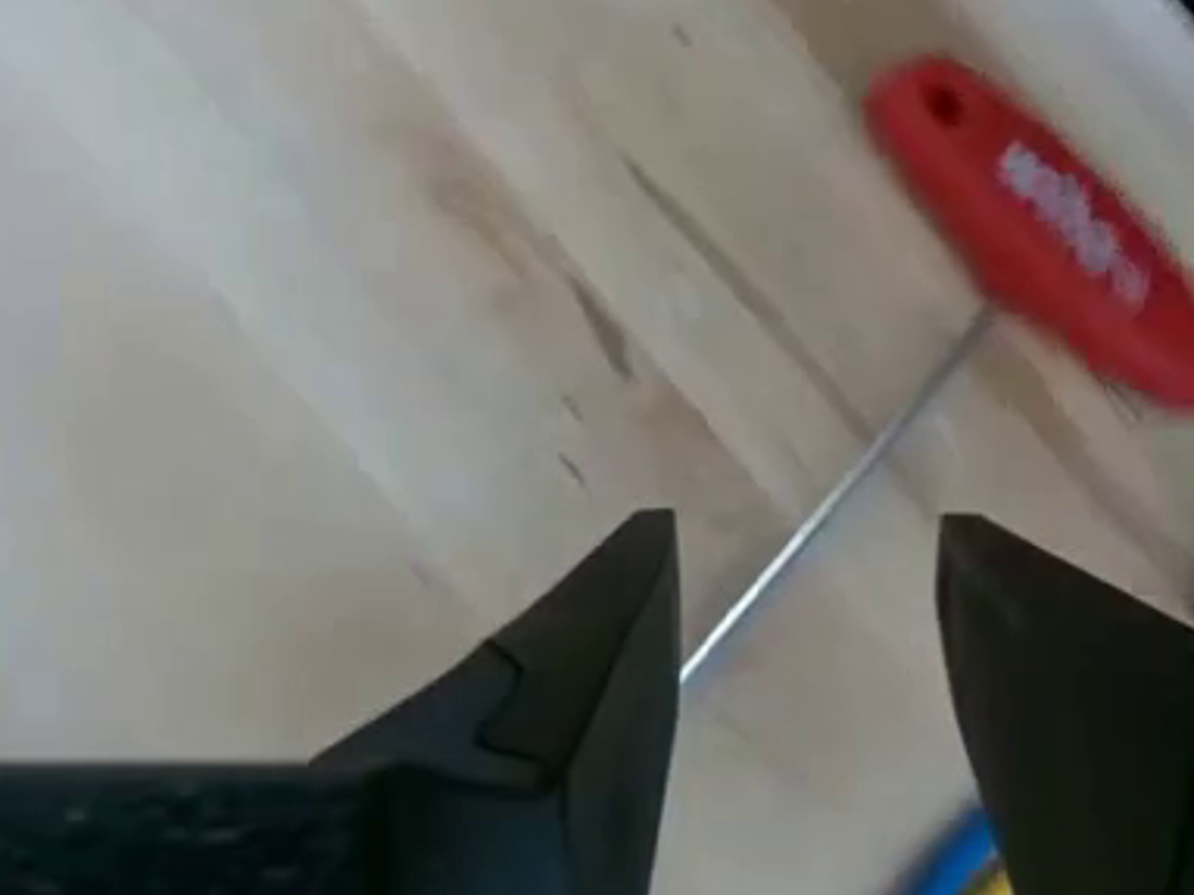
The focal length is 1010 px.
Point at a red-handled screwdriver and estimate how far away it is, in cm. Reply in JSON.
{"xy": [1052, 241], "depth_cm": 15.5}
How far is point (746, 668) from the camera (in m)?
0.15
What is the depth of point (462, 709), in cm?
6.4
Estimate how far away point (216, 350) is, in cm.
13.8
